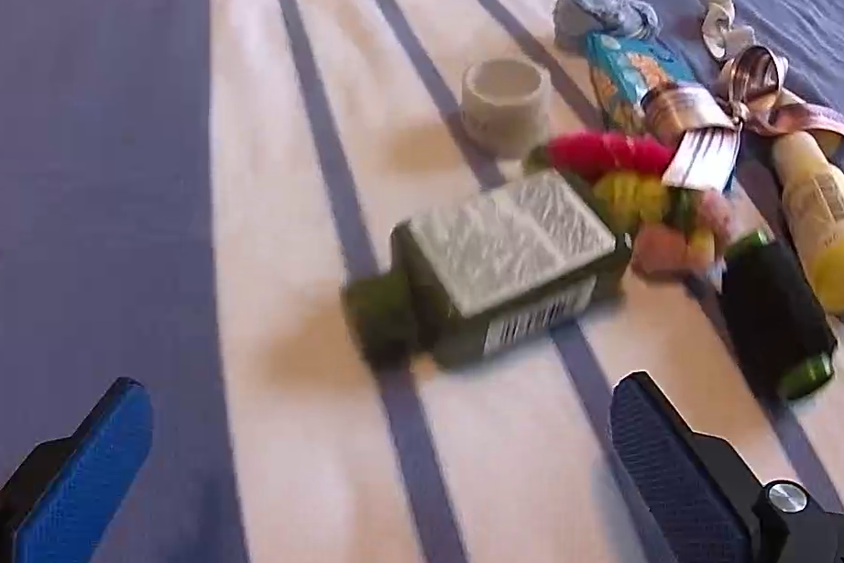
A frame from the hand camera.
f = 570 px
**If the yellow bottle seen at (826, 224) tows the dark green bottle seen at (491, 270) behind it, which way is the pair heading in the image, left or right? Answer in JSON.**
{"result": "right"}

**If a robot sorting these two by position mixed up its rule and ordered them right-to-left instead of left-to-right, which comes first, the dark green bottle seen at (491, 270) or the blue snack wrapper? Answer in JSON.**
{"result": "the blue snack wrapper"}

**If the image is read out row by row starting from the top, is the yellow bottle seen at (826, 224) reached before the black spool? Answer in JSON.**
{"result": "yes"}

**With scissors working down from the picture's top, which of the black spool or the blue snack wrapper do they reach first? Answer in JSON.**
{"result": "the blue snack wrapper"}

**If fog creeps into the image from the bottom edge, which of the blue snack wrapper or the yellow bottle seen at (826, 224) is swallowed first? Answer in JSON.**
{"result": "the yellow bottle"}

